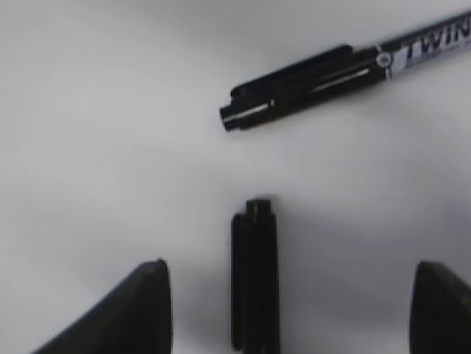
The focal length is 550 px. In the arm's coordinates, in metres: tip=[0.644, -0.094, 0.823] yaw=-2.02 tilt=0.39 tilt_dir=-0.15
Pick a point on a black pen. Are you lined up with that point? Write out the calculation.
Black pen: pixel (256, 271)
Where the gripper would land: (304, 258)
Error right in the picture ~ -0.014 m
Error up in the picture ~ -0.003 m
Picture right, in the arm's axes = (cos(yaw), sin(yaw)) = (cos(-2.02), sin(-2.02)) = (-0.434, -0.901)
Picture up, in the arm's axes = (-sin(yaw), cos(yaw)) = (0.901, -0.434)
Move = error right * picture right + error up * picture up = -0.014 * (-0.434, -0.901) + (-0.003) * (0.901, -0.434) = (0.003, 0.014) m
New position = tip + move = (0.644, -0.094) + (0.003, 0.014) = (0.647, -0.080) m
Length of the move = sqrt(0.003**2 + 0.014**2) = 0.014 m
Lined up (within 0.02 m)? 0.014 < 0.02, so yes
